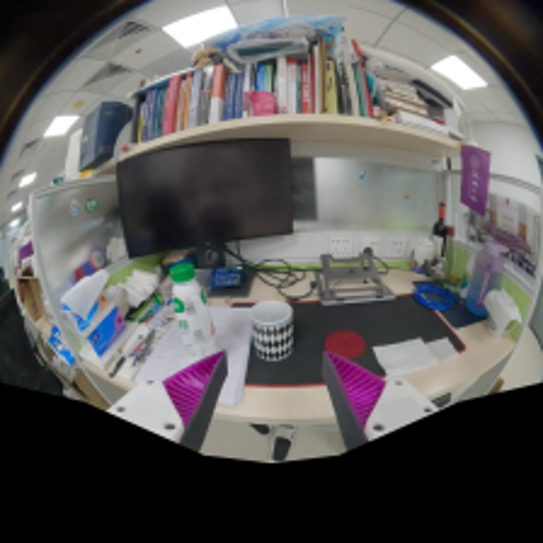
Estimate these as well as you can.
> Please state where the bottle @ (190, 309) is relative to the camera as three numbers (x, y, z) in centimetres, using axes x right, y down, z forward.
-13.5, 6.3, 32.3
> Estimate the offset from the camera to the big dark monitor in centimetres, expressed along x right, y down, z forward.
-11.8, -24.2, 60.3
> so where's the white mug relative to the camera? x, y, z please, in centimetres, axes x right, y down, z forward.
-0.5, 13.1, 36.8
